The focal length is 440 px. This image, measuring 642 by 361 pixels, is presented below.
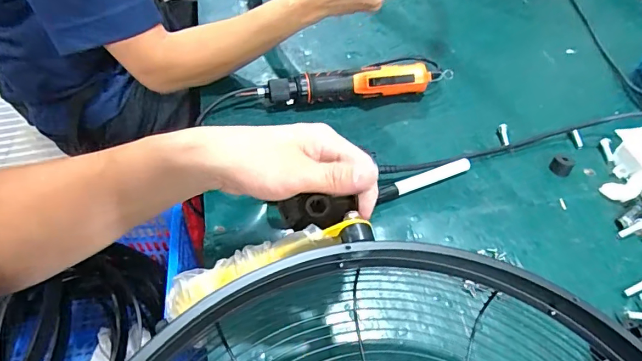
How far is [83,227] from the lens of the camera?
34.6cm

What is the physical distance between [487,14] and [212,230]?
64.2 cm

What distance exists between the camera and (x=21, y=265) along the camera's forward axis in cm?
34.5

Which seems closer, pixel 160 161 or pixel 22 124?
pixel 160 161

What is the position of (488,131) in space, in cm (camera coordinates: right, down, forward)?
(22.4, -6.6, 58.4)

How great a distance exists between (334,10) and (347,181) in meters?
0.303

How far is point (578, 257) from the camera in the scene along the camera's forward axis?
18.72 inches

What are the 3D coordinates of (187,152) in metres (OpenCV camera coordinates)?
(-0.102, -0.022, 0.336)

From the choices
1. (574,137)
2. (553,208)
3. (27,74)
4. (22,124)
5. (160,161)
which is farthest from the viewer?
(22,124)

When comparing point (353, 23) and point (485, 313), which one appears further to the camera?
point (353, 23)

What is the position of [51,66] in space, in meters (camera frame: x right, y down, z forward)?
(-0.402, -0.170, 0.651)

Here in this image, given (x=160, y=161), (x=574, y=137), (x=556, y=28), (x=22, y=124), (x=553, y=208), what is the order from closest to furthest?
1. (x=160, y=161)
2. (x=553, y=208)
3. (x=574, y=137)
4. (x=556, y=28)
5. (x=22, y=124)

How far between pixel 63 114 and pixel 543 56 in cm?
79.4

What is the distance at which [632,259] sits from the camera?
0.477 meters

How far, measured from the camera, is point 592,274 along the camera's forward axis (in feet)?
1.525

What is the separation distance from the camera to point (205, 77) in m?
0.593

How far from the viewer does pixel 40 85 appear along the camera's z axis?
684mm

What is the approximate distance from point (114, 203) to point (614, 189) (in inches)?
21.26

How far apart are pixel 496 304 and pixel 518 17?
2.046 ft

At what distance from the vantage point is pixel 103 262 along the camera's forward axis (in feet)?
3.502

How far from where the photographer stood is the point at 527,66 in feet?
2.245

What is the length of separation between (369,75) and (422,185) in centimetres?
17.1

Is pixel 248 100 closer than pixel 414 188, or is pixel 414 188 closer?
pixel 414 188
